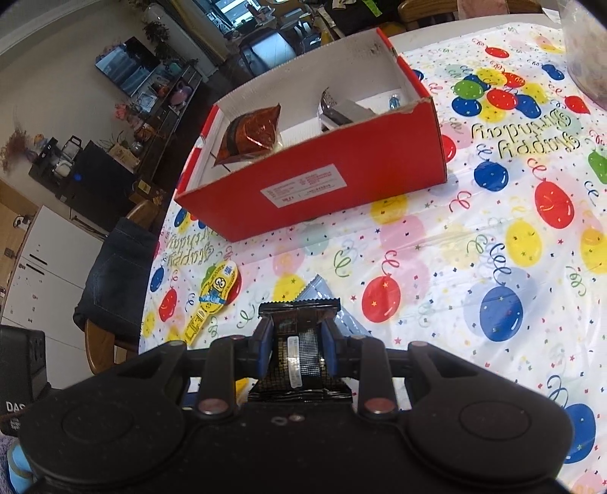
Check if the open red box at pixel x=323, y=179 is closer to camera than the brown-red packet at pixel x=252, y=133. Yes
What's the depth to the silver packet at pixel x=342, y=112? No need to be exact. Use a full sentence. The silver packet at pixel x=342, y=112 lies at roughly 31 centimeters from the camera.
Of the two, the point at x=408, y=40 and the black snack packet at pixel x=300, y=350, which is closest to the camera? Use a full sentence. Of the point at x=408, y=40 and the black snack packet at pixel x=300, y=350, the one in front from the camera's view is the black snack packet at pixel x=300, y=350.
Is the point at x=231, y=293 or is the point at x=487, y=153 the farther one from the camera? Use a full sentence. Between the point at x=231, y=293 and the point at x=487, y=153, the object deeper in the scene is the point at x=231, y=293.
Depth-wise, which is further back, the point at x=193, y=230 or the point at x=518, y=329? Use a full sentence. Of the point at x=193, y=230 and the point at x=518, y=329, the camera is farther from the point at x=193, y=230.
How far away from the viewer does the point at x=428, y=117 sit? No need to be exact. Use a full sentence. The point at x=428, y=117 appears at a camera distance of 19 centimeters.
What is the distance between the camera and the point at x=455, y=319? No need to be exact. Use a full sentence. The distance from the camera to the point at x=455, y=319 is 20 centimeters.
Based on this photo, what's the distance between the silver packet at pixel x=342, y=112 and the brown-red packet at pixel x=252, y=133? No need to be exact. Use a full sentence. The Euclidean distance from the silver packet at pixel x=342, y=112 to the brown-red packet at pixel x=252, y=133 measures 11 centimeters.
